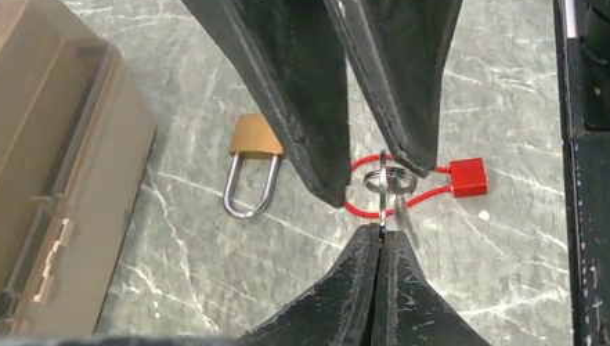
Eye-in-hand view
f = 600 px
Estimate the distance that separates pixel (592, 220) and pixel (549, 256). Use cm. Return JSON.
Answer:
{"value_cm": 5.1}
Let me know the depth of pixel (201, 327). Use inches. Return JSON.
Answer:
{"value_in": 21.5}
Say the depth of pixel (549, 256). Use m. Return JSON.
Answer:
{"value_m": 0.485}
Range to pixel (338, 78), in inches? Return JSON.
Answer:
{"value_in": 6.6}
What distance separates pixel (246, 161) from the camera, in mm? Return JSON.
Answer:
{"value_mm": 623}
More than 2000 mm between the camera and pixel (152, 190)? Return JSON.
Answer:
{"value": false}
